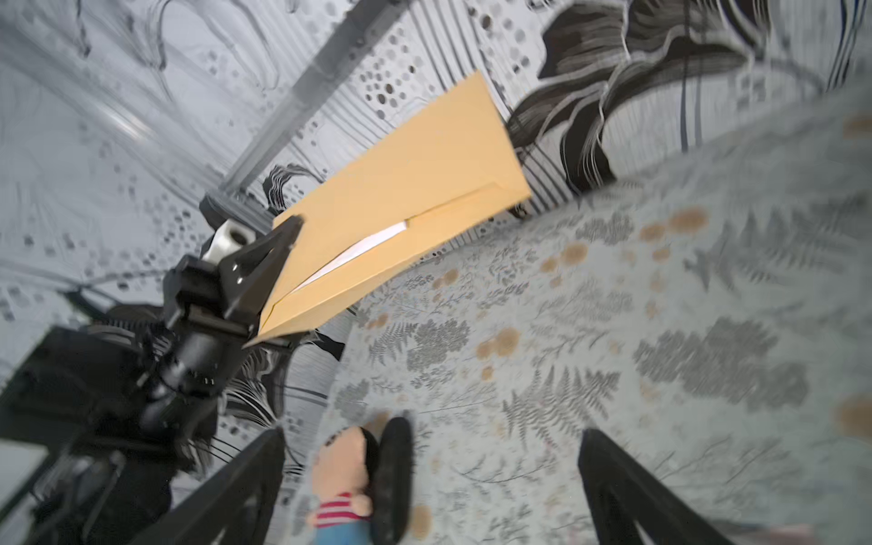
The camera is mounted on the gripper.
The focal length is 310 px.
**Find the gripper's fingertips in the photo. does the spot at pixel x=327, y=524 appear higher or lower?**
lower

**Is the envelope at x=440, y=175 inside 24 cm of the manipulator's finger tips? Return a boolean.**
true

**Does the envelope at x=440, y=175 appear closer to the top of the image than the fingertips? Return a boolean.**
true

